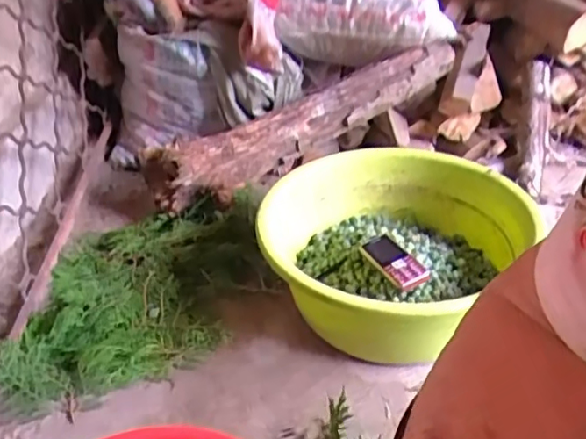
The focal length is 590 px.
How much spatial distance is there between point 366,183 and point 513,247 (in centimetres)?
29.4

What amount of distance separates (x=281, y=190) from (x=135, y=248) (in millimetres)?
318

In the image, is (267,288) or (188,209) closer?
(267,288)

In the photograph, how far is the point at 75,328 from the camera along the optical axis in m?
1.00

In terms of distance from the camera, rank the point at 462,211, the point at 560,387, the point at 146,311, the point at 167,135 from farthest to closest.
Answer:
the point at 167,135 > the point at 462,211 > the point at 146,311 > the point at 560,387

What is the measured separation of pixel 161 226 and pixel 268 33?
0.47 meters

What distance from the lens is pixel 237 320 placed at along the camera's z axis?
3.359ft

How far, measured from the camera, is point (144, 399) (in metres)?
0.89

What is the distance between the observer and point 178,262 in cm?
111.3

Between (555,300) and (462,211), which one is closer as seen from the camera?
(555,300)

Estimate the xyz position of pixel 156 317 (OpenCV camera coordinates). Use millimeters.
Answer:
(-234, 168, 1014)

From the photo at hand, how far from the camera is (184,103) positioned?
1465 millimetres

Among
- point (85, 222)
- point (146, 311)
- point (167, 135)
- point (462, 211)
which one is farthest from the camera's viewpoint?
point (167, 135)

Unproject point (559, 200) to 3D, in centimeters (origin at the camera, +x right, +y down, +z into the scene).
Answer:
(59.0, -4.2, 131.0)

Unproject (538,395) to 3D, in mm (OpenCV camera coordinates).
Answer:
(112, 80, 270)

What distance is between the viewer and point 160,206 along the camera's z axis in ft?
4.02

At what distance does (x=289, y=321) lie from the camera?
3.394 feet

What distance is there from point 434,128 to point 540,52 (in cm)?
31.2

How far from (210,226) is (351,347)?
403mm

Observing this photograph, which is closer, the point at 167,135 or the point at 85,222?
the point at 85,222

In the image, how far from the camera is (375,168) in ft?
3.78

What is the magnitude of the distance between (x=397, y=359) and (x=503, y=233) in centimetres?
29.5

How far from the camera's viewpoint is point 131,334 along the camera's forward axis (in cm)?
97.9
